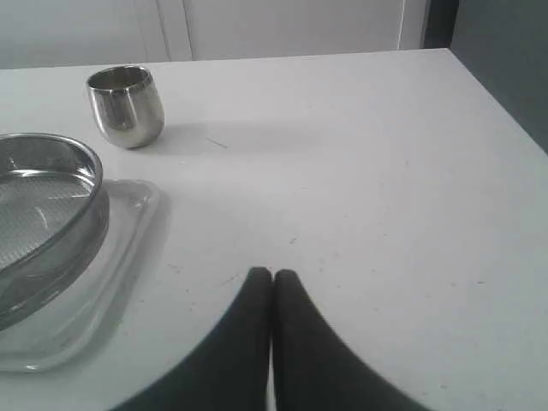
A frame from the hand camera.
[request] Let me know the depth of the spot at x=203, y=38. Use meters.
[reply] The spot at x=203, y=38 sits about 1.141 m away.
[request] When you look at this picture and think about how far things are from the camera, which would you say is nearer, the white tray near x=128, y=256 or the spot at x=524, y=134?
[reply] The white tray near x=128, y=256 is in front.
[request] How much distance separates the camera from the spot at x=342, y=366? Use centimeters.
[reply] Close to 6.9 cm.
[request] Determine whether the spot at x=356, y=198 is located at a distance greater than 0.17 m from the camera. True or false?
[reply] true
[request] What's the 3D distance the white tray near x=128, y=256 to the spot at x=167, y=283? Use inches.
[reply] 2.0 in
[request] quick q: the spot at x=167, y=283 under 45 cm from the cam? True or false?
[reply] true
